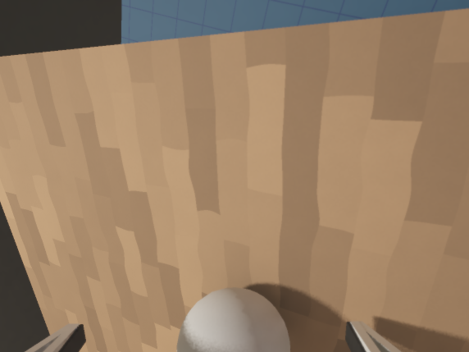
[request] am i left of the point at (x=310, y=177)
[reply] yes
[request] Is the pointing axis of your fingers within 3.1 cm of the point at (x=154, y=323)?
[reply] no
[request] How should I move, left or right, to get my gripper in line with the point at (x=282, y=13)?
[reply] right
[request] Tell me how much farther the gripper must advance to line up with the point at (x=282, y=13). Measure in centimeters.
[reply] 0.7
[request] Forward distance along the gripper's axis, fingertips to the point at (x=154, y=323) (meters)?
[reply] 0.055
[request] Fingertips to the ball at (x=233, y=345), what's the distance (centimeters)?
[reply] 1.0
